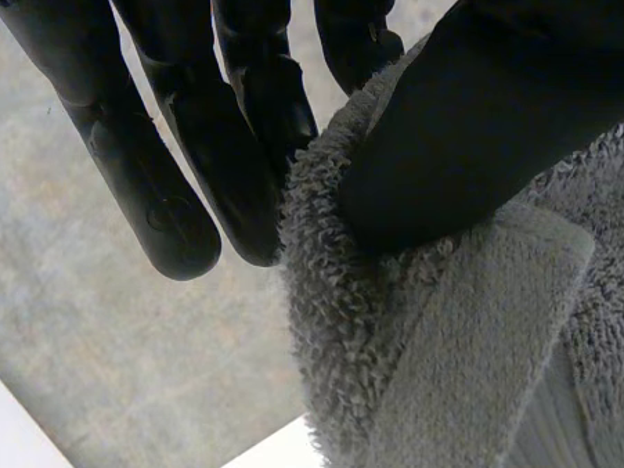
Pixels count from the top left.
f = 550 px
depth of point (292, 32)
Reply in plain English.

About 66.7 cm from the camera.

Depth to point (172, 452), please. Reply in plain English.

70.4 cm or so.

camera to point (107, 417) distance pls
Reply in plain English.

Looks like 68.8 cm.

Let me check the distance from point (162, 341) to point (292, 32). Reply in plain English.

41.2 cm

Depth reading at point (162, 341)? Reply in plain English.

About 68.6 cm from the camera.

